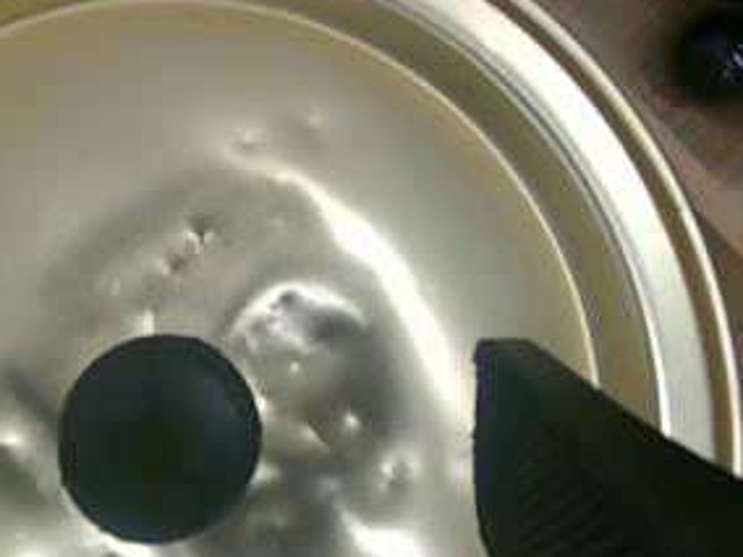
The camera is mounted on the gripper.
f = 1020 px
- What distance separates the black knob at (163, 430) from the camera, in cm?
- Around 12.0 cm.
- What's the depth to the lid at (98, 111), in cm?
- Around 15.6 cm.
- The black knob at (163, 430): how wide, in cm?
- Around 2.6 cm.
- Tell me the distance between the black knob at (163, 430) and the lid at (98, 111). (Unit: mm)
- Around 55 mm.
